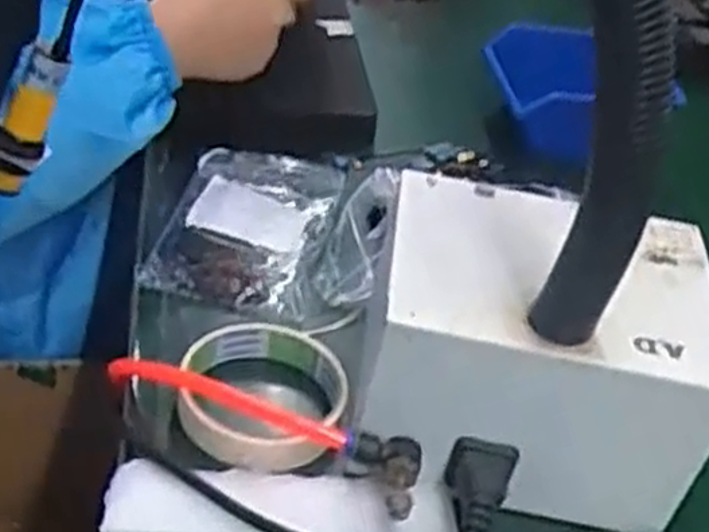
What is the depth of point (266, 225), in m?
0.62
